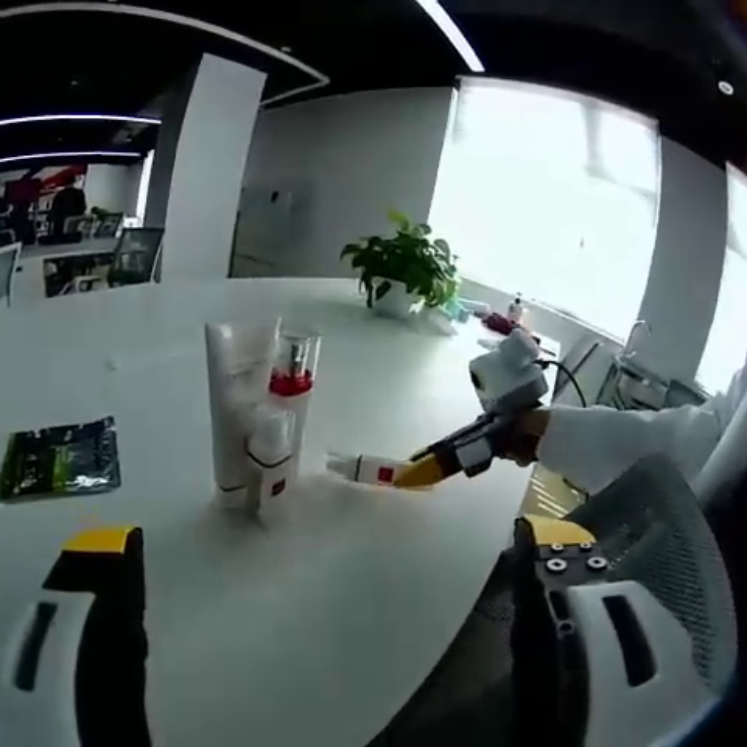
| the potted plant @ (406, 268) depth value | 98.7 centimetres |
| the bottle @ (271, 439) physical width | 3.5 centimetres |
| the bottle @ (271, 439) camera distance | 23.6 centimetres |
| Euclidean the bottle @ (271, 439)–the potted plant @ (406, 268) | 89.0 centimetres |
